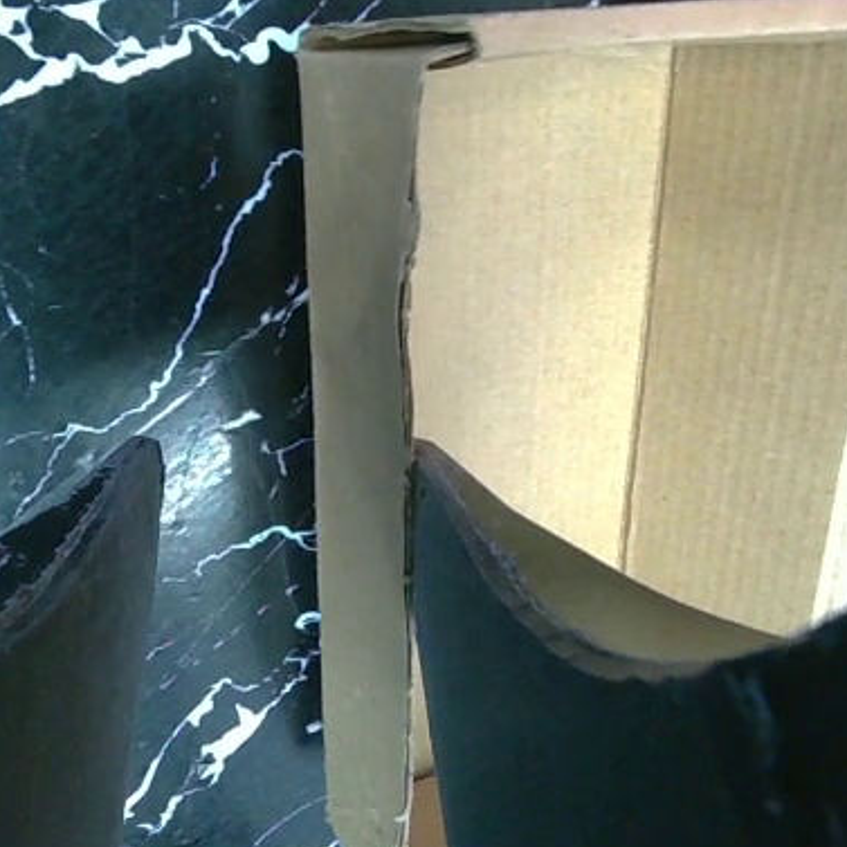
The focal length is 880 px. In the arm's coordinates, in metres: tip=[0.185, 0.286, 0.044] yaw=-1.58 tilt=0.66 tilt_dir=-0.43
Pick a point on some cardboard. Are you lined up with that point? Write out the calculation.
Cardboard: at (661, 261)
Spot straight below the gripper: (234, 400)
Error right in the image ≈ 0.091 m
Error up in the image ≈ 0.026 m
Image right, in the arm's axes = (cos(yaw), sin(yaw)) = (cos(-1.58), sin(-1.58)) = (-0.009, -1.000)
Image up, in the arm's axes = (-sin(yaw), cos(yaw)) = (1.000, -0.009)
Move = error right · image right + error up · image up = 0.091 · (-0.009, -1.000) + 0.026 · (1.000, -0.009) = (0.025, -0.091) m
Target = tip + move = (0.185, 0.286) + (0.025, -0.091) = (0.210, 0.195) m
Length of the move = √(0.025² + (-0.091)²) = 0.094 m
Lined up (within 0.02 m)? 0.094 ≥ 0.02, so no
